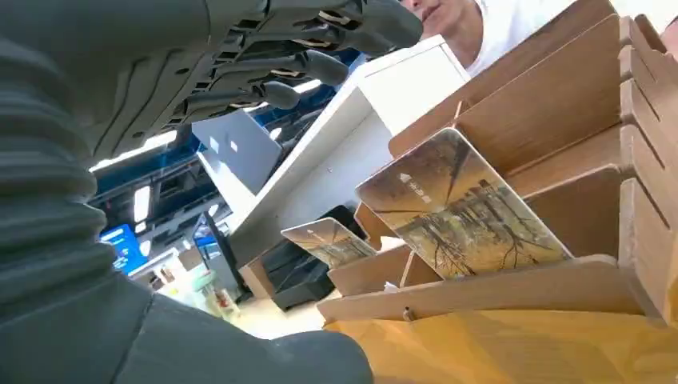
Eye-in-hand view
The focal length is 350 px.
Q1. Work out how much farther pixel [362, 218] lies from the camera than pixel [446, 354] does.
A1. about 5 in

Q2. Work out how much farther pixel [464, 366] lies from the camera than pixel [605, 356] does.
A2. about 2 in

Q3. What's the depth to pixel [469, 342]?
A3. about 6 in

